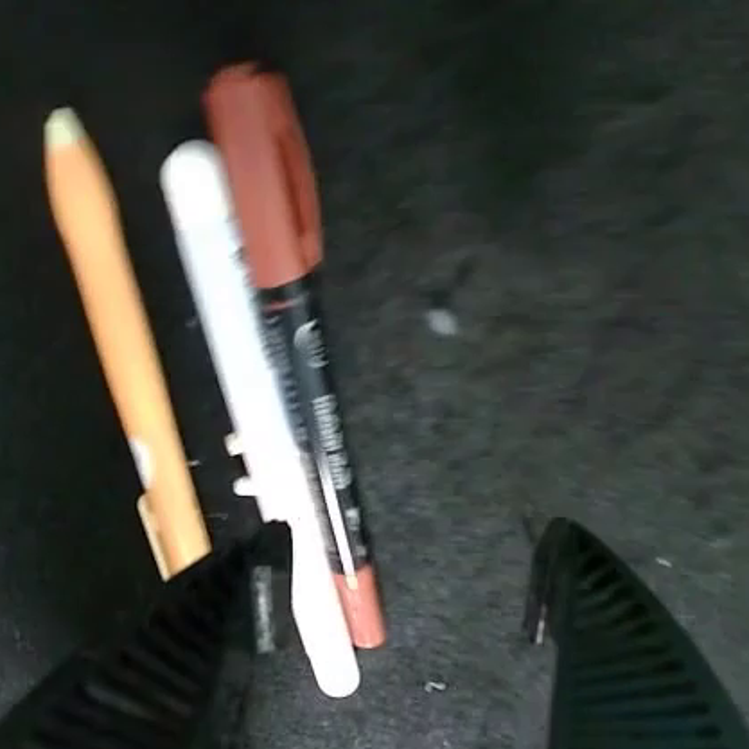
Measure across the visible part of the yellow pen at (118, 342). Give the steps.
Physical size ≈ 1.4 cm
Edge pixels: (95, 349), (152, 332)
Size in pixels = √((152 - 95)² + (349 - 332)²) = 59 px
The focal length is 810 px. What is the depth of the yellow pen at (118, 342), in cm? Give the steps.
Distance = focal length · physical size / size in pixels = 810 · 1.4 / 59 = 19.2 cm
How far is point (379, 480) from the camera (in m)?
0.208
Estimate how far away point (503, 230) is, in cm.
18.5
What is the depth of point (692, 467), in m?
0.206
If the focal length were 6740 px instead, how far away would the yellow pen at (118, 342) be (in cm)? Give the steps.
Distance = focal length · physical size / size in pixels = 6740 · 1.4 / 59 = 159.9 cm
